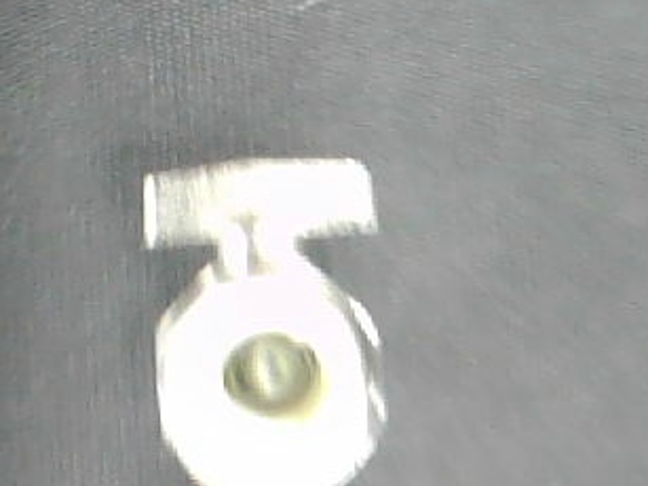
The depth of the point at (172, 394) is 17.5 cm.
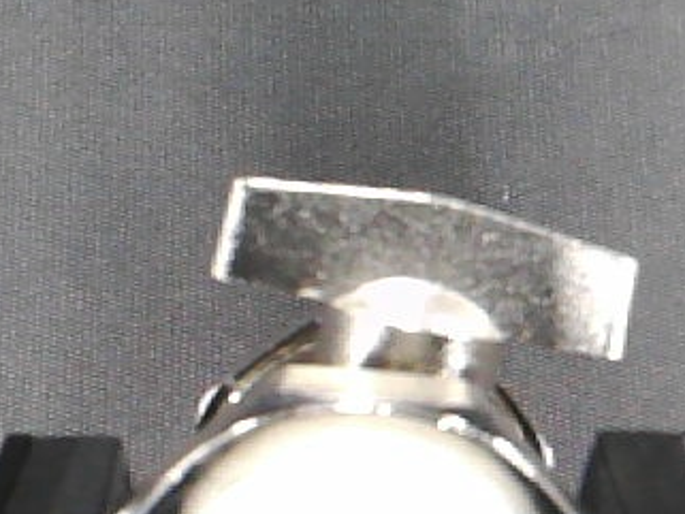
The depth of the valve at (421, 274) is 11.4 cm.
